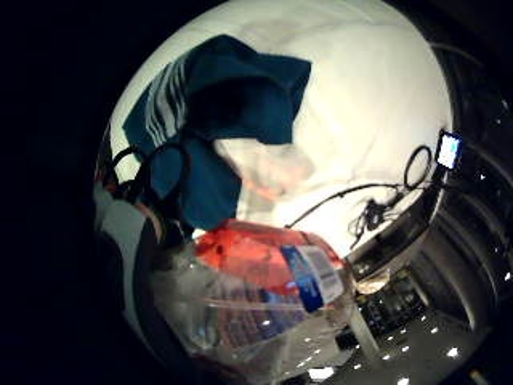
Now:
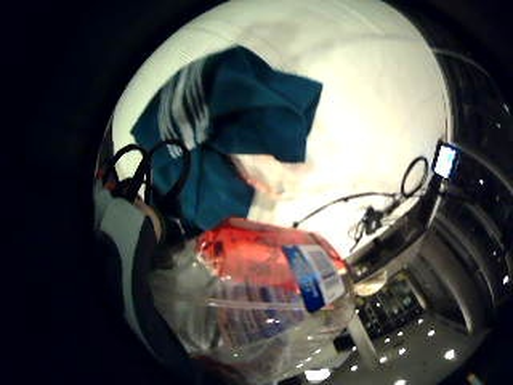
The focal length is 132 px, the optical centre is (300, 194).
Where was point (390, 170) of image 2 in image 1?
[391, 160]
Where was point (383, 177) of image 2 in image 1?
[385, 167]
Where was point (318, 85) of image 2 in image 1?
[305, 63]
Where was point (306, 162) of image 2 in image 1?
[298, 149]
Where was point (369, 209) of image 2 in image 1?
[370, 202]
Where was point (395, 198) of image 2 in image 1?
[398, 189]
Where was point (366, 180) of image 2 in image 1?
[366, 170]
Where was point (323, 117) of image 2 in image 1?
[314, 100]
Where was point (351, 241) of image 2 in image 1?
[352, 238]
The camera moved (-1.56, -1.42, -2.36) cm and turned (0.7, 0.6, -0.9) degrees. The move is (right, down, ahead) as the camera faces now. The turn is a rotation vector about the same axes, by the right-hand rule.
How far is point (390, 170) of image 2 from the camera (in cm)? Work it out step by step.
Same point in image 1: (391, 160)
Lens distortion: too large to triangulate
Estimated depth: about 28.6 cm
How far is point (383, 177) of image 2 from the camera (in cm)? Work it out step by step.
Same point in image 1: (385, 167)
Lens distortion: too large to triangulate
Estimated depth: about 29.3 cm
